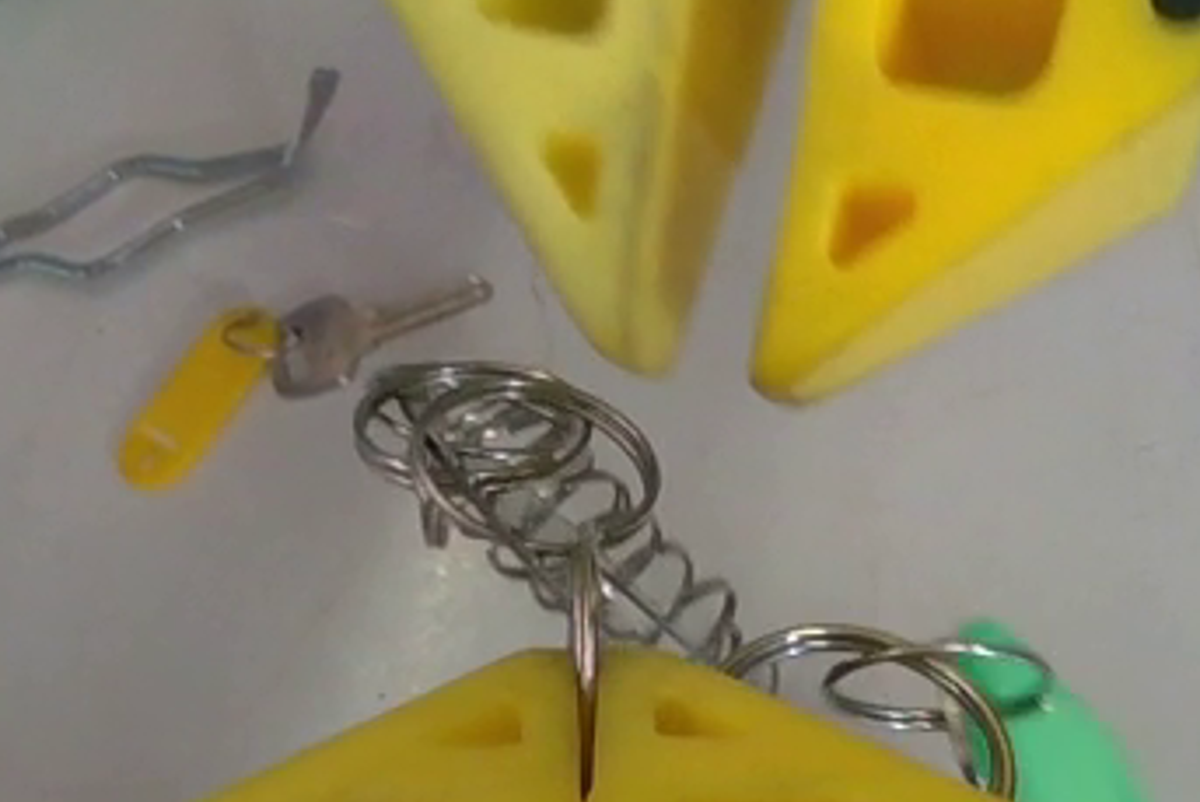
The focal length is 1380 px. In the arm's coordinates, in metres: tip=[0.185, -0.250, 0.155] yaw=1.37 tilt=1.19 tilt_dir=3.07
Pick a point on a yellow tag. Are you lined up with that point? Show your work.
Yellow tag: at (166, 443)
Where the gripper would land if it went straight down: below the image
Gap right in the image ≈ -0.145 m
Gap up in the image ≈ 0.131 m
Image right, in the arm's axes = (cos(yaw), sin(yaw)) = (cos(1.37), sin(1.37)) = (0.199, 0.980)
Image up, in the arm's axes = (-sin(yaw), cos(yaw)) = (-0.980, 0.199)
Move = gap right × image right + gap up × image up = -0.145 × (0.199, 0.980) + 0.131 × (-0.980, 0.199) = (-0.157, -0.116) m
Target = tip + move = (0.185, -0.250) + (-0.157, -0.116) = (0.028, -0.366) m
Distance to move = √((-0.157)² + (-0.116)²) = 0.195 m
Lined up (within 0.02 m)? 0.195 ≥ 0.02, so no
